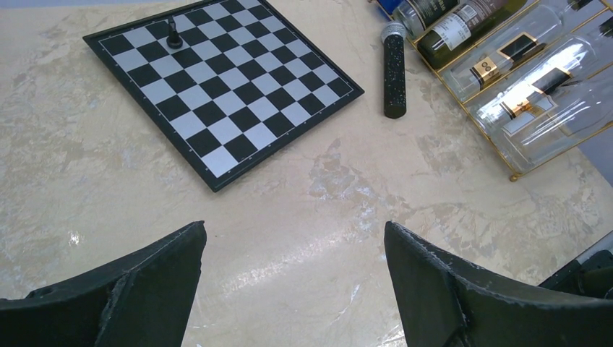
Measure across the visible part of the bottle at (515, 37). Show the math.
True span ≈ 7.2 cm
Opposite edges: (507, 24), (529, 58)
Span in pixels = sqrt((529 - 507)^2 + (58 - 24)^2) = 40 px
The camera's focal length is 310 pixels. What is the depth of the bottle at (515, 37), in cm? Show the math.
Distance = focal length * true span / span in pixels = 310 * 7.2 / 40 = 55.8 cm
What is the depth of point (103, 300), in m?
0.065
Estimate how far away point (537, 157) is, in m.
0.523
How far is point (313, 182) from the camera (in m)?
0.463
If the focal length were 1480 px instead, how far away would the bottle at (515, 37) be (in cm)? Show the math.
Distance = focal length * true span / span in pixels = 1480 * 7.2 / 40 = 266.4 cm
